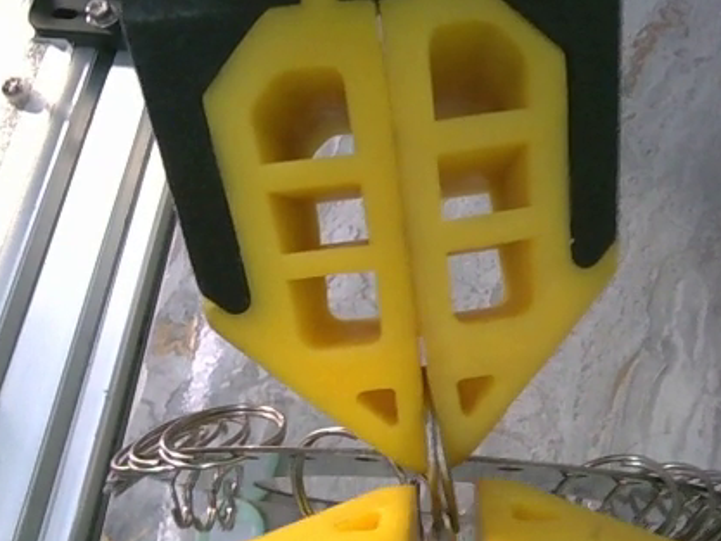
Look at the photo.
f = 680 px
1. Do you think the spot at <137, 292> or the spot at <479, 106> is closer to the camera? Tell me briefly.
Going with the spot at <479, 106>.
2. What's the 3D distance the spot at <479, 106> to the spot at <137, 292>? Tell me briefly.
21.8 centimeters
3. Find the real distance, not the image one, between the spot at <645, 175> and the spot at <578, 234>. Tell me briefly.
About 22.7 centimeters, straight-line.
